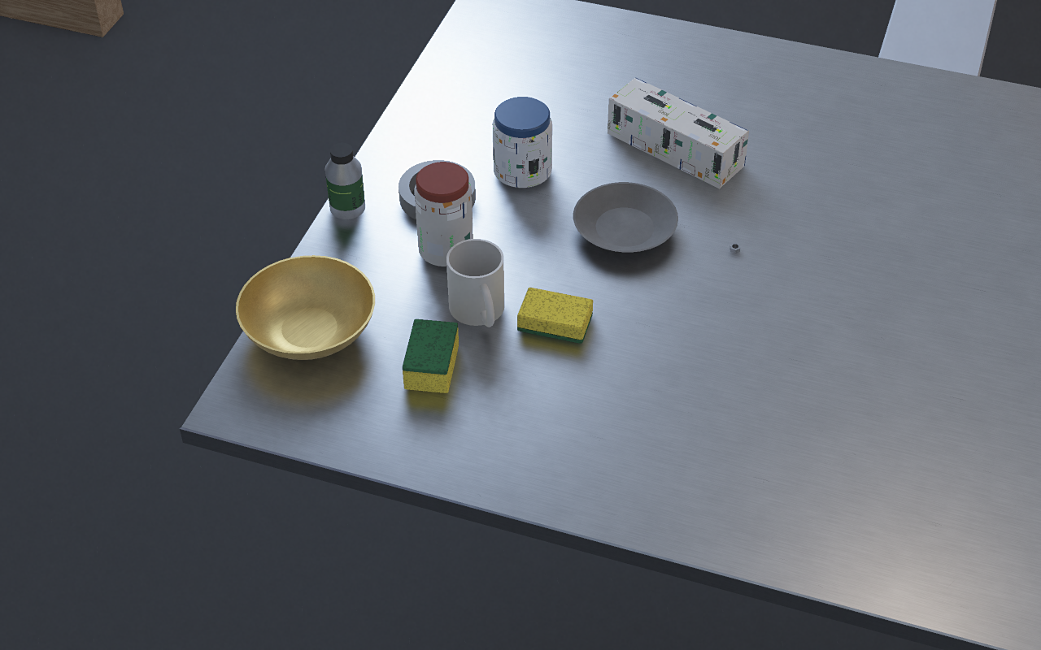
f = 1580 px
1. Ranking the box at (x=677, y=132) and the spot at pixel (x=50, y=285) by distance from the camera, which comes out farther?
the spot at pixel (x=50, y=285)
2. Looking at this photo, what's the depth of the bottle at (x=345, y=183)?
211 cm
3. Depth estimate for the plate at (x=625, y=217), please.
215 cm
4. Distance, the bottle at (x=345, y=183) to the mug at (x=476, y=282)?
27 cm
